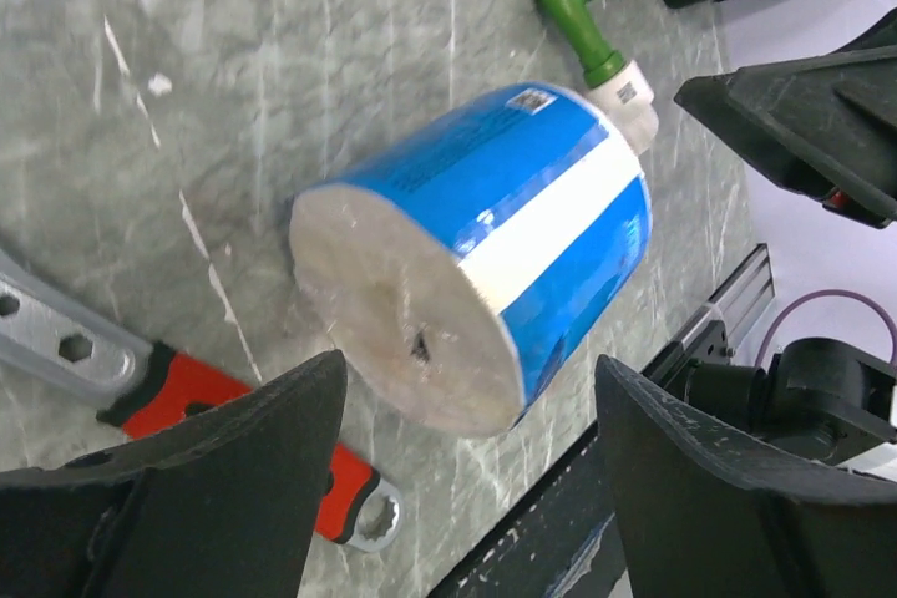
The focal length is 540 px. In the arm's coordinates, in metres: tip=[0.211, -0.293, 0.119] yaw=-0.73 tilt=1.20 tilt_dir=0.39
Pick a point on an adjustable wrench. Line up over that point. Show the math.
Adjustable wrench: at (145, 385)
Where the gripper would land: (284, 360)
Error right in the image ≈ -0.053 m
Error up in the image ≈ -0.008 m
Image right, in the arm's axes = (cos(yaw), sin(yaw)) = (cos(-0.73), sin(-0.73)) = (0.745, -0.667)
Image up, in the arm's axes = (-sin(yaw), cos(yaw)) = (0.667, 0.745)
Move = error right × image right + error up × image up = -0.053 × (0.745, -0.667) + (-0.008) × (0.667, 0.745) = (-0.045, 0.029) m
Goal = tip + move = (0.211, -0.293) + (-0.045, 0.029) = (0.166, -0.264) m
Length of the move = √((-0.045)² + 0.029²) = 0.054 m
Already lined up (within 0.02 m)? 0.054 ≥ 0.02, so no
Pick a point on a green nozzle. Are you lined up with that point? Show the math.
Green nozzle: at (589, 52)
Where the gripper would land: (284, 360)
Error right in the image ≈ 0.172 m
Error up in the image ≈ 0.196 m
Image right, in the arm's axes = (cos(yaw), sin(yaw)) = (cos(-0.73), sin(-0.73)) = (0.745, -0.667)
Image up, in the arm's axes = (-sin(yaw), cos(yaw)) = (0.667, 0.745)
Move = error right × image right + error up × image up = 0.172 × (0.745, -0.667) + 0.196 × (0.667, 0.745) = (0.259, 0.031) m
Goal = tip + move = (0.211, -0.293) + (0.259, 0.031) = (0.470, -0.262) m
Length of the move = √(0.259² + 0.031²) = 0.261 m
Lined up (within 0.02 m)? 0.261 ≥ 0.02, so no
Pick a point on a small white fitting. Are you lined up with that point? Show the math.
Small white fitting: at (622, 96)
Where the gripper would land: (284, 360)
Error right in the image ≈ 0.191 m
Error up in the image ≈ 0.169 m
Image right, in the arm's axes = (cos(yaw), sin(yaw)) = (cos(-0.73), sin(-0.73)) = (0.745, -0.667)
Image up, in the arm's axes = (-sin(yaw), cos(yaw)) = (0.667, 0.745)
Move = error right × image right + error up × image up = 0.191 × (0.745, -0.667) + 0.169 × (0.667, 0.745) = (0.255, -0.001) m
Goal = tip + move = (0.211, -0.293) + (0.255, -0.001) = (0.466, -0.294) m
Length of the move = √(0.255² + (-0.001)²) = 0.255 m
Lined up (within 0.02 m)? 0.255 ≥ 0.02, so no
